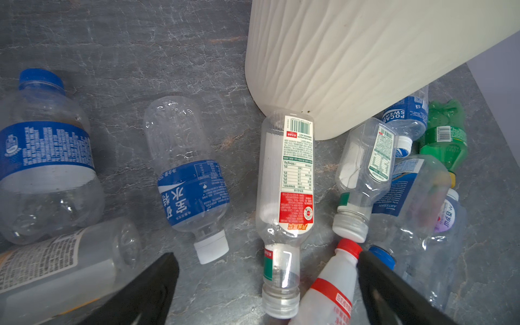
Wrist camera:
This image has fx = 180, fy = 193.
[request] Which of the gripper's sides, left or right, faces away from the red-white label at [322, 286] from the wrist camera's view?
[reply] left
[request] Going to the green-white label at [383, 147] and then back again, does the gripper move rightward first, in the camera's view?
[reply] yes
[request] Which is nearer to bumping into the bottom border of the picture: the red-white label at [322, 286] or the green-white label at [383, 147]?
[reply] the red-white label
